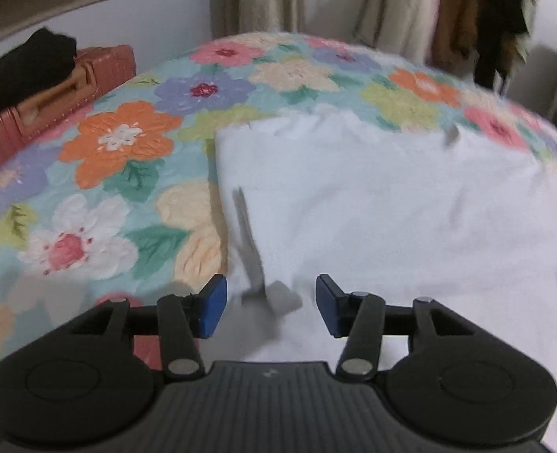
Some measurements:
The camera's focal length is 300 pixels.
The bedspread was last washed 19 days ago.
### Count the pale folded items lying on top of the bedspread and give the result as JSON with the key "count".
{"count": 1}

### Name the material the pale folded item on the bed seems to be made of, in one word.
Fabric

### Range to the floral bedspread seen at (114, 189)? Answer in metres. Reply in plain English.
The depth is 0.257 m.

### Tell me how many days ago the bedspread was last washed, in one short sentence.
The bedspread was last washed 19 days ago.

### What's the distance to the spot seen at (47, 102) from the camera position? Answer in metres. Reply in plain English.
0.350 m, roughly.

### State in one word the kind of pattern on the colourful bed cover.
Floral

